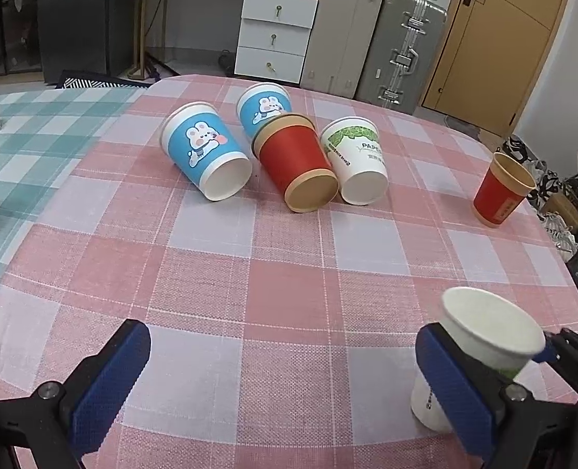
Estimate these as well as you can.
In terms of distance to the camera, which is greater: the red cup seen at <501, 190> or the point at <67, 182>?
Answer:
the red cup seen at <501, 190>
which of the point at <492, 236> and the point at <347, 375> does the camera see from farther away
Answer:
the point at <492, 236>
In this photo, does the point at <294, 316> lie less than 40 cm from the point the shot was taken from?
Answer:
yes
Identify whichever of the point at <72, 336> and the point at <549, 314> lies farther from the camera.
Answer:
the point at <549, 314>
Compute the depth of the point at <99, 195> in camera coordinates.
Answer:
28.8 cm
